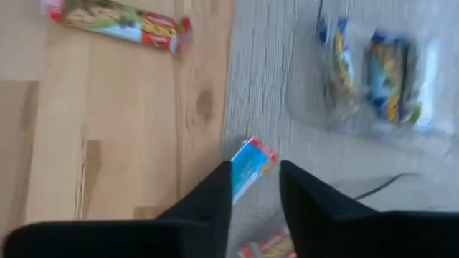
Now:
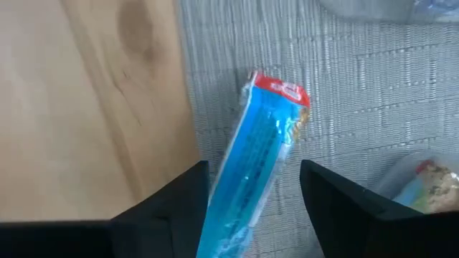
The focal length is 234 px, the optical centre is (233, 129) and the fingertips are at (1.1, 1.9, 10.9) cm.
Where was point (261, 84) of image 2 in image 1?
[253, 143]
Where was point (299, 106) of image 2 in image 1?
[269, 159]
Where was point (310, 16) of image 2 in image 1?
[285, 115]
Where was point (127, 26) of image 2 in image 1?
[200, 102]
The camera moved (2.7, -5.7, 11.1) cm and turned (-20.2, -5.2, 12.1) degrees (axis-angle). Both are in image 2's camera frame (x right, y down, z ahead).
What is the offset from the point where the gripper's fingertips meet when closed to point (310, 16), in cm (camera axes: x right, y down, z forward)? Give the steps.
In image 1: (285, 115)
Lens distortion: small, but the shift is too small to rely on once the turn is undone
Estimated depth ≈ 12.6 cm
Right of the camera = (x - centre x) × depth / focal length = (310 - 233) × 12.6 / 234 = 4.1 cm
Down from the camera = (y - centre y) × depth / focal length = (16 - 129) × 12.6 / 234 = -6.1 cm
Offset = (right, down, depth) - fingertips = (4.1, -6.1, 12.6) - (1.1, 1.9, 10.9) = (3.0, -8.0, 1.7) cm
Would the fingertips close on that exact spot? no
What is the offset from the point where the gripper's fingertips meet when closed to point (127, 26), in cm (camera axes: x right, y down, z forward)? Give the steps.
In image 1: (200, 102)
Lens distortion: small
Without the rotation = (200, 102) rotated by (20.2, 5.2, -12.1) degrees = (204, 19)
Shift in x = 204 - 127 = 77 px
Pixels from centre = 204 - 233 = -29 px
Depth = (focal length × move right - pixels from centre × move ahead) / shift = (234 × 2.7 - (-29) × 11.1) / 77 = (631.8 - (-321.9)) / 77 = 953.7 / 77 = 12.4 cm
Right of the camera = (x - centre x) × depth / focal length = (127 - 233) × 12.4 / 234 = -5.6 cm
Down from the camera = (y - centre y) × depth / focal length = (26 - 129) × 12.4 / 234 = -5.5 cm
Offset = (right, down, depth) - fingertips = (-5.6, -5.5, 12.4) - (1.1, 1.9, 10.9) = (-6.7, -7.4, 1.5) cm
Would the fingertips close on that exact spot? no
